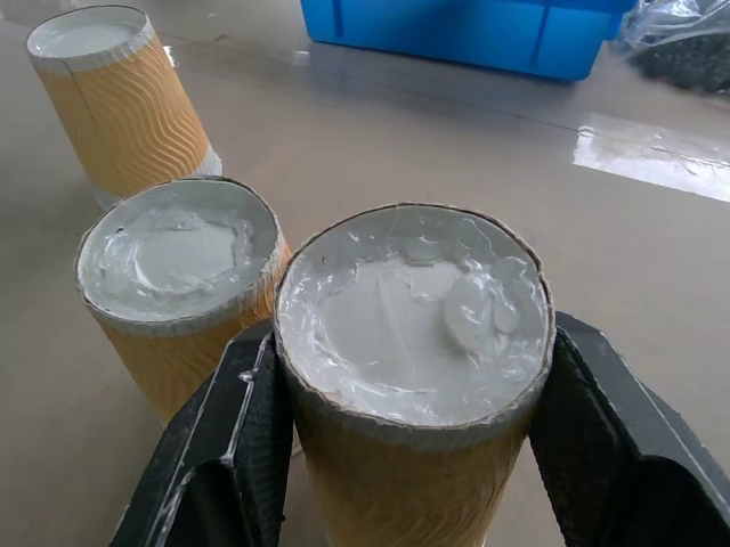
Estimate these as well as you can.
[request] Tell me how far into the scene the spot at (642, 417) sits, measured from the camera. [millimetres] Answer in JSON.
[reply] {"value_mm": 62}
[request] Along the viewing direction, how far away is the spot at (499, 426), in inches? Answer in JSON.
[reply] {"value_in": 2.8}
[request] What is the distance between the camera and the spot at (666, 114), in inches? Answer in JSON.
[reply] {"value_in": 11.7}
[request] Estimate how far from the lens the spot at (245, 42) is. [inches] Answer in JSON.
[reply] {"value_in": 14.5}
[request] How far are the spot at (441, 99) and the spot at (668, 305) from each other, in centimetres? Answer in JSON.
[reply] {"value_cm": 19.4}
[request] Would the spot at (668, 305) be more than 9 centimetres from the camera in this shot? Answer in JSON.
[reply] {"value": true}
